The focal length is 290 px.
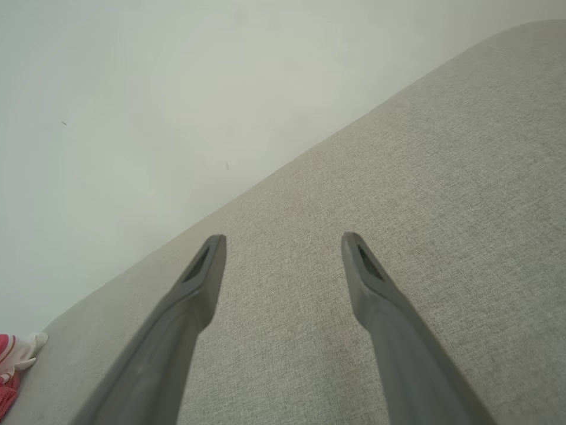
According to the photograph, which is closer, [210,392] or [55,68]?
[210,392]

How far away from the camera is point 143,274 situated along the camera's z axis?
0.434 m

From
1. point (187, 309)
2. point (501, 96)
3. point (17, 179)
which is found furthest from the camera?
point (17, 179)

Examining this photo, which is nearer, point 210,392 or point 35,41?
point 210,392

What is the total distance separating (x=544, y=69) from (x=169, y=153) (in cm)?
58.1

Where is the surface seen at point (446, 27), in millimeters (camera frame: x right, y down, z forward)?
(288, -326, 514)

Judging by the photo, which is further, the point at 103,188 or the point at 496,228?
the point at 103,188

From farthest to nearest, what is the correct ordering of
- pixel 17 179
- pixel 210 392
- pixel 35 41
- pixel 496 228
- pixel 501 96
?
pixel 17 179, pixel 35 41, pixel 501 96, pixel 210 392, pixel 496 228

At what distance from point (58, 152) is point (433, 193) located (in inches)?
26.80

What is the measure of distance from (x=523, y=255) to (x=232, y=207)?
0.345 metres

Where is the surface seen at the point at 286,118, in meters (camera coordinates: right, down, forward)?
(0.007, -0.182, 0.581)

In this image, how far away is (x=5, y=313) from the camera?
790 millimetres

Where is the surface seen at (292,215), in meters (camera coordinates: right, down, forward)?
(0.010, 0.003, 0.302)

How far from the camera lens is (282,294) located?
8.95 inches

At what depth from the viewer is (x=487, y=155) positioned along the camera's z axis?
0.212m

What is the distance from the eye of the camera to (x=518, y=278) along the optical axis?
0.142m

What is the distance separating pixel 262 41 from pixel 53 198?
0.542 metres

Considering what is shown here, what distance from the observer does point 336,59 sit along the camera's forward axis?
21.05 inches

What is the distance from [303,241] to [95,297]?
425 mm

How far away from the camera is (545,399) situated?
107 millimetres

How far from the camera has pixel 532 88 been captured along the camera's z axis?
0.242m

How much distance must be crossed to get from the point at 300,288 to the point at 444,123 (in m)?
0.206

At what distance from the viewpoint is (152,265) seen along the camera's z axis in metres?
0.439
